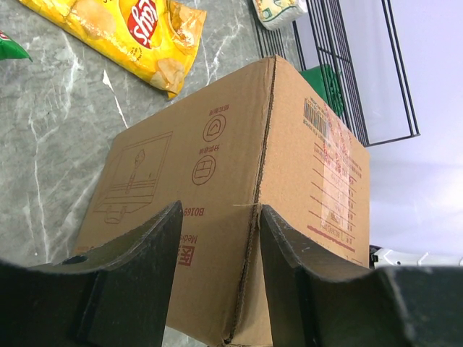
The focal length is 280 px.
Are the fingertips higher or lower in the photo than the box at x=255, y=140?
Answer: The fingertips are lower in the photo.
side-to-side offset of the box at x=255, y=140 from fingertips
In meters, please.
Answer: Approximately 0.020 meters right.
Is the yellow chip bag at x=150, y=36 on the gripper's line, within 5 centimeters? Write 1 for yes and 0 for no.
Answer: 0
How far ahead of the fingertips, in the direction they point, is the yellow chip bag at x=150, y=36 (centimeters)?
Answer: 33.0 centimeters more.
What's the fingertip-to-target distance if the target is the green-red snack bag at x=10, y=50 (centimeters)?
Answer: Distance is 24.3 centimeters.
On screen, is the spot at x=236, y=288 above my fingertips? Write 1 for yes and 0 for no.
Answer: 0.
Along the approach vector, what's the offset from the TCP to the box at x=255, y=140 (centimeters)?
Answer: About 4.1 centimeters.
